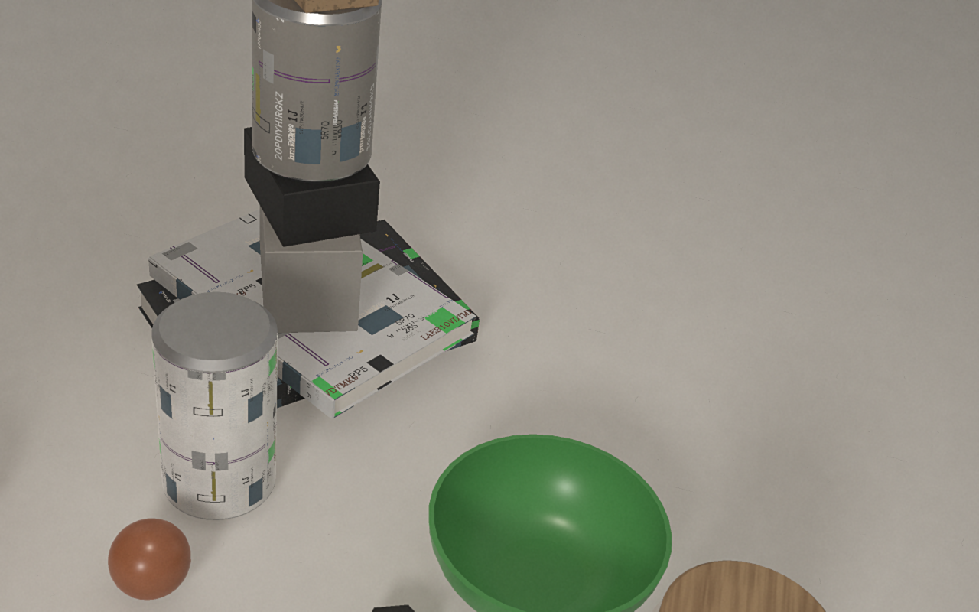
<question>How far does the camera sit from the can at [313, 89]?
A. 26.8 inches
B. 15.2 inches</question>
<answer>A</answer>
<question>Give an estimate of the distance between the bowl at [548, 528] and the ball at [149, 558].
A. 9.1 inches
B. 15.3 inches</question>
<answer>A</answer>
<question>Along the viewing direction, how far away is the ball at [149, 558]?
A. 144.4 inches
B. 24.3 inches
C. 44.0 inches
D. 79.7 inches</question>
<answer>B</answer>
